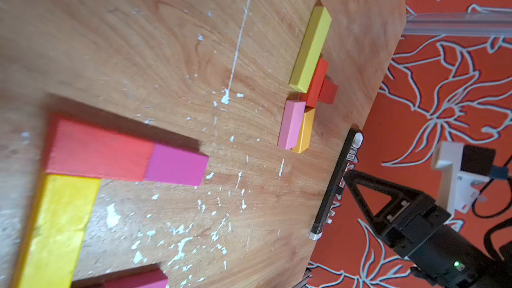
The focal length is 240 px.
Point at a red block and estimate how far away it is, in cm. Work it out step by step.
Position in the image: (95, 152)
Edge pixels: (49, 142), (146, 170)
Span in pixels = √((146 − 49)² + (170 − 142)²) = 101 px
Real span ≈ 6.0 cm
Depth = focal length × real span / span in pixels = 240 × 6.0 / 101 = 14.3 cm
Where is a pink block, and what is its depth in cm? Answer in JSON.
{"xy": [295, 106], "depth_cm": 30.3}
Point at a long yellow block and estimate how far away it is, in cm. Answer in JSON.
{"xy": [67, 195], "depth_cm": 14.1}
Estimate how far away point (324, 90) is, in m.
0.35
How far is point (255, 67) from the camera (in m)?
0.24
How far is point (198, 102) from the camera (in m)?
0.21
